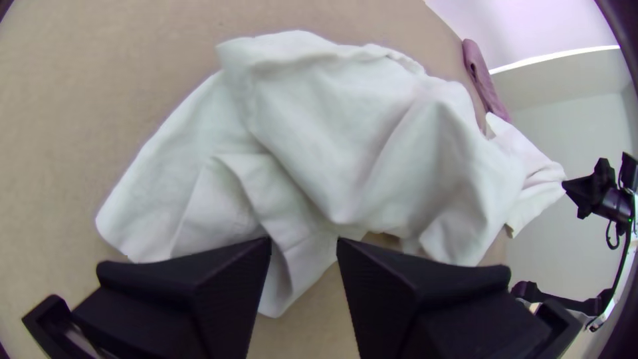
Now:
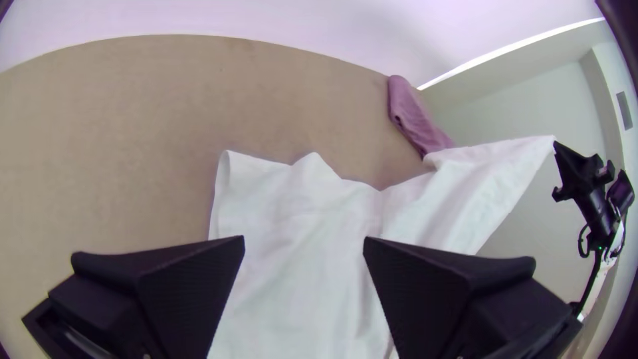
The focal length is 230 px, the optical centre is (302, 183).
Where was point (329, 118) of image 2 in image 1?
[427, 34]
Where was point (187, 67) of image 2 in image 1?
out of view
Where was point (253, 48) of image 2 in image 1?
out of view
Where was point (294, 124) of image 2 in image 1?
[405, 21]
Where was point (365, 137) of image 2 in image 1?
[450, 64]
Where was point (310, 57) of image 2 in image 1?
out of view
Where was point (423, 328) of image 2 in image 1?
on the gripper
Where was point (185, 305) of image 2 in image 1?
on the gripper
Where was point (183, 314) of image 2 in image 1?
on the gripper
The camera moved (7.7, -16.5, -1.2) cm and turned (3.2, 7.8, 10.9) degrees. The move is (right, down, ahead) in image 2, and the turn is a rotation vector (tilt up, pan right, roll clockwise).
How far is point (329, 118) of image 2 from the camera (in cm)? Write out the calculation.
Same point in image 1: (427, 34)
Lens distortion: too large to triangulate
Depth ≈ 32.7 cm
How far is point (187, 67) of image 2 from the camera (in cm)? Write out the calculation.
Same point in image 1: out of view, so can't triangulate
Depth ≈ 21.1 cm
